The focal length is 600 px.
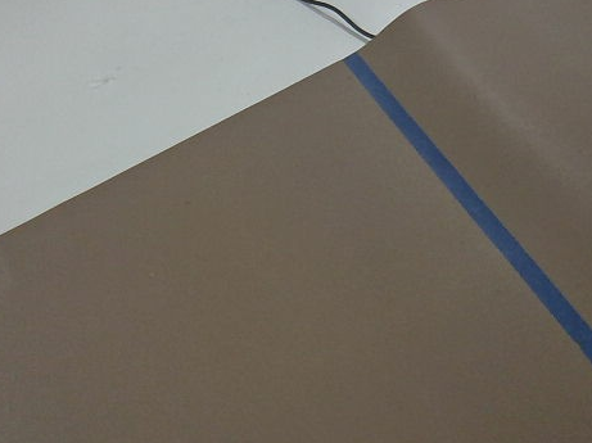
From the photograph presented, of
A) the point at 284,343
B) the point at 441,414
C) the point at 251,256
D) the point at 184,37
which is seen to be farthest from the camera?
the point at 184,37

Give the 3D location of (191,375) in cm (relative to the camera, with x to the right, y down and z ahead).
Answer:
(-5.0, 7.5, 29.5)

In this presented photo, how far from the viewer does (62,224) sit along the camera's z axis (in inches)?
13.77

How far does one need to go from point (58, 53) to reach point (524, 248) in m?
0.473

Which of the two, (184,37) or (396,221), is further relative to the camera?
(184,37)

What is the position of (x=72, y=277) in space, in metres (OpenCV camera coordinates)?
(-0.120, 0.030, 0.332)

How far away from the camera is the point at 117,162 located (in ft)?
1.633

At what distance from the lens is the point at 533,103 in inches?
12.94

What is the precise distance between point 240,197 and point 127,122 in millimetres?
224

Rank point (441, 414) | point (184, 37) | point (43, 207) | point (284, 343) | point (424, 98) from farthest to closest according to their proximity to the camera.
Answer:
point (184, 37) > point (43, 207) > point (424, 98) > point (284, 343) > point (441, 414)

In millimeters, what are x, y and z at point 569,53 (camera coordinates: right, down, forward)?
(161, -99, 341)

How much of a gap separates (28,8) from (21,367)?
17.21 inches

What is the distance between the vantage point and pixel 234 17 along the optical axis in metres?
0.559

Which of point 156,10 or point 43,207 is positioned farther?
point 156,10

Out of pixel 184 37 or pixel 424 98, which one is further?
pixel 184 37

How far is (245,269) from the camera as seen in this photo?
315 mm

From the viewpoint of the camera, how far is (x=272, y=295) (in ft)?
1.001

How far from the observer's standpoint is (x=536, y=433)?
0.251 meters

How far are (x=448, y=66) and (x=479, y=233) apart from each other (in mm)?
111

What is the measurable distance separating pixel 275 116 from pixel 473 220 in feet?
0.435

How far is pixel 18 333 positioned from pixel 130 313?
6.1 centimetres

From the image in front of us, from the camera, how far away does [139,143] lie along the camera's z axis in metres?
0.503

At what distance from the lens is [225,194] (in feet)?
1.111
